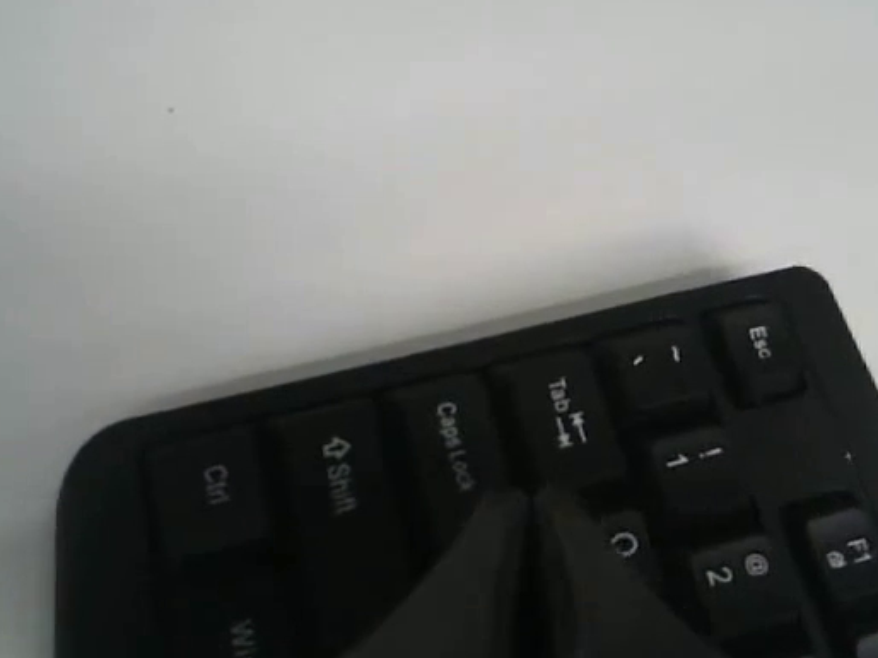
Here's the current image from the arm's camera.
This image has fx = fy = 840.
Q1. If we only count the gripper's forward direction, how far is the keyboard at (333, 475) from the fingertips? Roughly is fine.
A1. 2 cm

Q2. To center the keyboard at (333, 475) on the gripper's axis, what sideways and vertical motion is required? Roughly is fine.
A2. Left: 3 cm, then up: 1 cm

